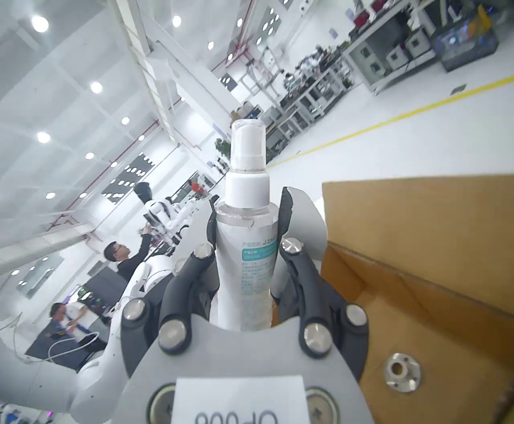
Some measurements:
Would the round metal flange at 402,373 go between two walls 7 centimeters apart? (yes/no)
yes
Need the farther of the cardboard box at 422,252 and the round metal flange at 402,373 from the camera.
round metal flange
